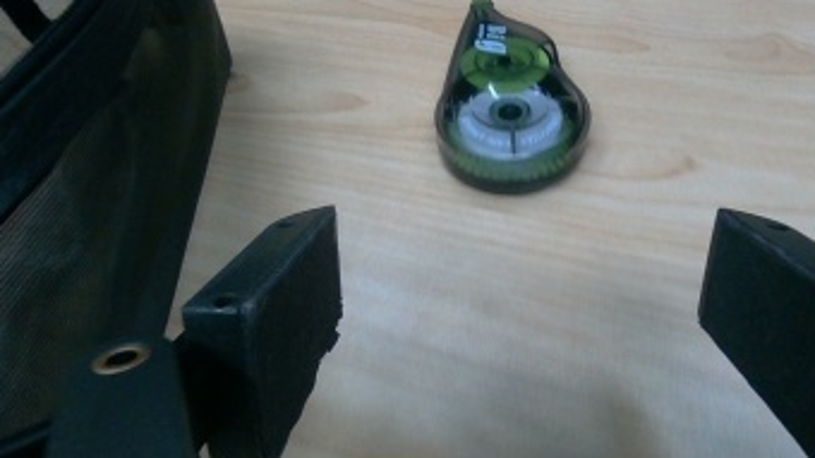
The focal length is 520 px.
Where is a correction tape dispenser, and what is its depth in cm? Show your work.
Location: (514, 109)
Opposite edges: (447, 80), (587, 123)
Size in pixels = sqrt((587 - 447)**2 + (123 - 80)**2) = 146 px
Real size ~ 5.0 cm
Depth = focal length * real size / size in pixels = 520 * 5.0 / 146 = 17.8 cm
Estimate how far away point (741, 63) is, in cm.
19.3
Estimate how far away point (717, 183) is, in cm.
16.0
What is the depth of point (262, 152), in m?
0.18
